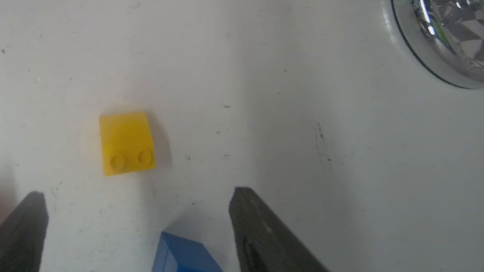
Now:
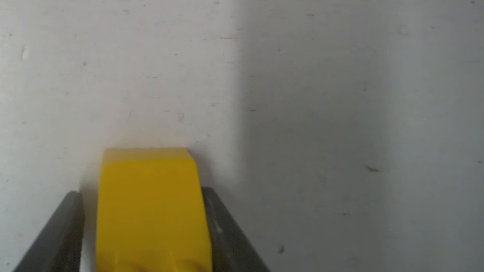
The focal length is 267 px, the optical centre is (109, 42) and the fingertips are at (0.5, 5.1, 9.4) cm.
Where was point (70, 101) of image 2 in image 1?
[66, 99]
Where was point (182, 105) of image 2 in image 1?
[125, 91]
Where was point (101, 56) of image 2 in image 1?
[78, 73]
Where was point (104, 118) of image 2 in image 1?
[85, 105]
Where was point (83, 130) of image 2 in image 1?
[74, 114]
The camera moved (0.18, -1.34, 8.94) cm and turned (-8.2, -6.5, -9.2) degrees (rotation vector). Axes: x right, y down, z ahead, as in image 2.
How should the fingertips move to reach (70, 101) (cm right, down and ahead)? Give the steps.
Match in image 1: (66, 99)
Lens distortion: small
Without the rotation = (66, 99) rotated by (8.2, 6.5, 9.2) degrees = (92, 55)
Shift in y = 55 - 101 = -46 px
Pixels from centre = 55 - 42 = 13 px
Depth = (focal length * move down - pixels from centre * move ahead) / shift = (267 * (-1.34) - 13 * 8.94) / (-46) = (-357.78 - 116.22) / (-46) = -474 / (-46) = 10.3 cm
Right of the camera: about -1.5 cm
Down from the camera: about 2.1 cm
Offset = (right, down, depth) - fingertips = (-1.5, 2.1, 10.3) - (0.5, 5.1, 9.4) = (-2.0, -3.0, 0.9) cm
Between the fingers? no
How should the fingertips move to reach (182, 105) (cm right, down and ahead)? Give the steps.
Match in image 1: (125, 91)
Lens distortion: small
Without the rotation = (125, 91) rotated by (8.2, 6.5, 9.2) degrees = (150, 57)
Shift in y = 57 - 105 = -48 px
Pixels from centre = 57 - 42 = 15 px
Depth = (focal length * move down - pixels from centre * move ahead) / shift = (267 * (-1.34) - 15 * 8.94) / (-48) = (-357.78 - 134.1) / (-48) = -491.88 / (-48) = 10.2 cm
Right of the camera: about 2.8 cm
Down from the camera: about 2.2 cm
Offset = (right, down, depth) - fingertips = (2.8, 2.2, 10.2) - (0.5, 5.1, 9.4) = (2.3, -2.9, 0.8) cm
Between the fingers? no
